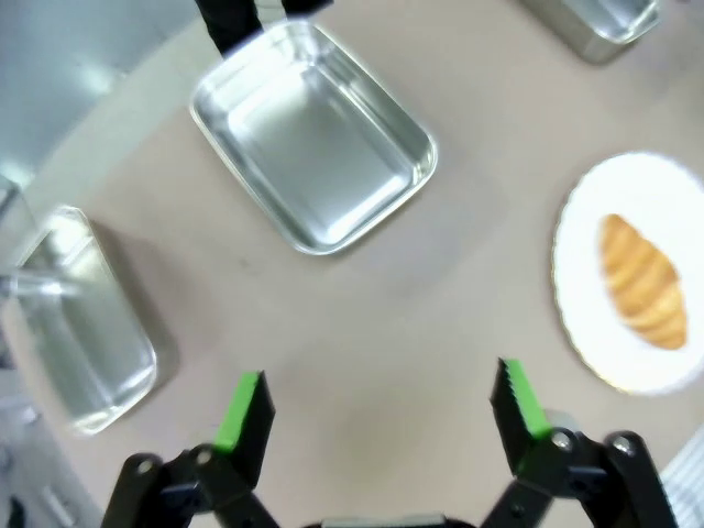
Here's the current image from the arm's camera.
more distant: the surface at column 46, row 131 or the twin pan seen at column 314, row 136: the surface at column 46, row 131
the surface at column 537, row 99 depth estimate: 325 millimetres
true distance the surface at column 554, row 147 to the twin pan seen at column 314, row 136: 218 millimetres
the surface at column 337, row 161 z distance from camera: 328 millimetres
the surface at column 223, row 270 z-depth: 334 millimetres
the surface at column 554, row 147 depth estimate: 320 millimetres
